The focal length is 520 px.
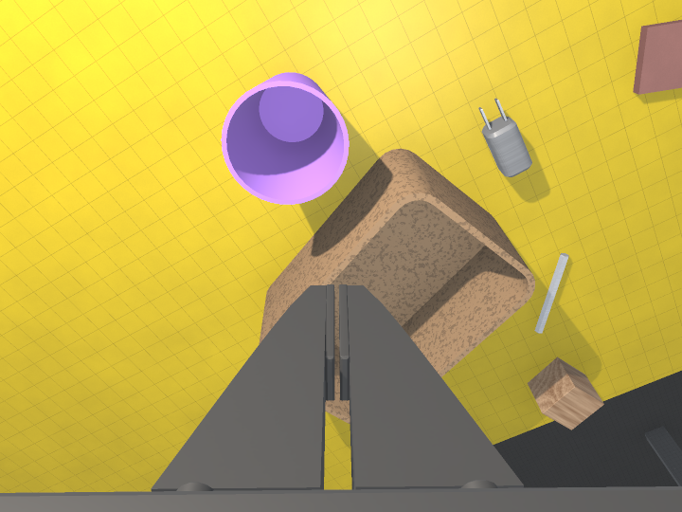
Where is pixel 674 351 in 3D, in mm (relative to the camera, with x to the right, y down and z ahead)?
(336, 96, 527)

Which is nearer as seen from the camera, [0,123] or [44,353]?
[0,123]

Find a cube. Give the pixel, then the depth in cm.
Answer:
(565, 393), 49.3 cm

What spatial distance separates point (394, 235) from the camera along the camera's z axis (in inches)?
17.55

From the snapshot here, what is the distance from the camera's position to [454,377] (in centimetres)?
53.3

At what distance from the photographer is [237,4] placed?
14.03 inches

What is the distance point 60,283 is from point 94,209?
0.277 ft

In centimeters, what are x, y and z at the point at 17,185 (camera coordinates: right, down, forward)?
(-25.5, -5.6, 41.3)

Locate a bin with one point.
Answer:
[411,263]

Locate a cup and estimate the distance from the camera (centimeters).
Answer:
(285, 140), 40.0 centimeters

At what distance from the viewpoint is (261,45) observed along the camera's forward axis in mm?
370

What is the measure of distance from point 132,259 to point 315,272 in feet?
0.567

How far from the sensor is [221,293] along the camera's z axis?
0.471 meters

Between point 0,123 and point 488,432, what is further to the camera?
point 488,432

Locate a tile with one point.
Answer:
(659, 58)

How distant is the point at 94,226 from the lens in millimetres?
433

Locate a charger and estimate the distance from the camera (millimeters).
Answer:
(506, 144), 385 millimeters

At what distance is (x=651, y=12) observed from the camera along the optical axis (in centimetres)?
37.0

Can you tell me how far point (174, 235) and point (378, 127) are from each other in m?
0.191

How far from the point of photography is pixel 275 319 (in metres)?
0.406

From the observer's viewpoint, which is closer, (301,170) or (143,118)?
(301,170)

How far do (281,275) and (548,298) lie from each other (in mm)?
244
